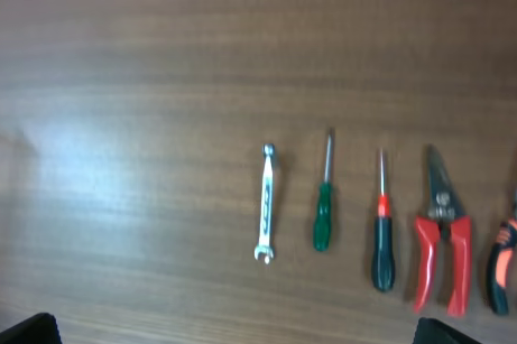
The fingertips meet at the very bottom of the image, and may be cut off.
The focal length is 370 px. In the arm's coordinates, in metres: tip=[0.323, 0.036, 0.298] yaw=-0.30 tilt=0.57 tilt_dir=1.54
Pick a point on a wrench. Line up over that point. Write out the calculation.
Wrench: at (262, 250)
Where the gripper would land: (284, 265)
Error right in the picture ≈ -0.023 m
Error up in the picture ≈ 0.016 m
Picture right, in the arm's axes = (cos(yaw), sin(yaw)) = (cos(-0.30), sin(-0.30)) = (0.955, -0.296)
Picture up, in the arm's axes = (-sin(yaw), cos(yaw)) = (0.296, 0.955)
Move = error right × picture right + error up × picture up = -0.023 × (0.955, -0.296) + 0.016 × (0.296, 0.955) = (-0.017, 0.022) m
Goal = tip + move = (0.323, 0.036) + (-0.017, 0.022) = (0.306, 0.058) m
Distance to move = √((-0.017)² + 0.022²) = 0.028 m
Lined up already (within 0.02 m)? 0.028 ≥ 0.02, so no
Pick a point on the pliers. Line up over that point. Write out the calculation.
Pliers: at (446, 223)
Where the gripper would land: (284, 265)
Error right in the picture ≈ 0.164 m
Error up in the picture ≈ 0.045 m
Picture right, in the arm's axes = (cos(yaw), sin(yaw)) = (cos(-0.30), sin(-0.30)) = (0.955, -0.296)
Picture up, in the arm's axes = (-sin(yaw), cos(yaw)) = (0.296, 0.955)
Move = error right × picture right + error up × picture up = 0.164 × (0.955, -0.296) + 0.045 × (0.296, 0.955) = (0.170, -0.006) m
Goal = tip + move = (0.323, 0.036) + (0.170, -0.006) = (0.493, 0.030) m
Distance to move = √(0.170² + (-0.006)²) = 0.170 m
Lined up already (within 0.02 m)? 0.170 ≥ 0.02, so no
